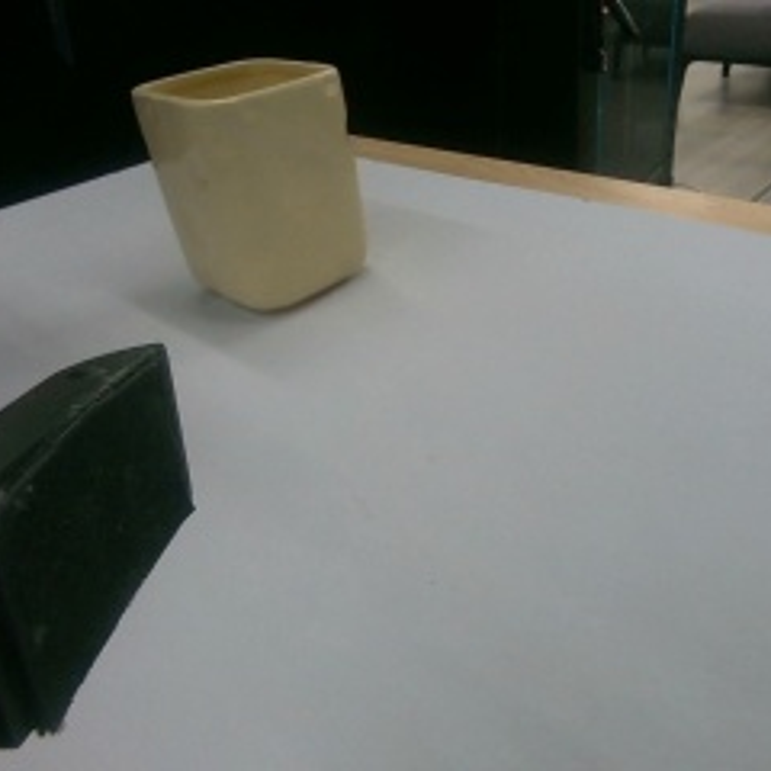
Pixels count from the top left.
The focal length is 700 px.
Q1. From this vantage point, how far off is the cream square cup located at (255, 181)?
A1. approximately 33.0 centimetres

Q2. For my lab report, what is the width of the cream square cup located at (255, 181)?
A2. approximately 9.7 centimetres

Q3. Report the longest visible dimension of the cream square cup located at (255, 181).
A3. approximately 14.2 centimetres

